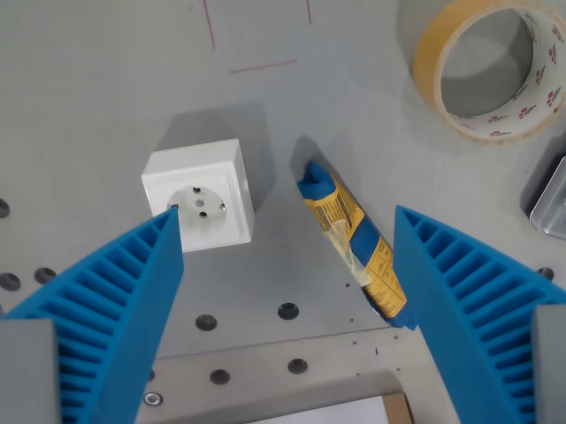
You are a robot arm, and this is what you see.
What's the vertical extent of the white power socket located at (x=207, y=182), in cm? 4.9
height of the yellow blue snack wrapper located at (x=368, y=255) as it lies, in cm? 3.8
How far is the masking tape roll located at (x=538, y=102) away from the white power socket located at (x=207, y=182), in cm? 21.8
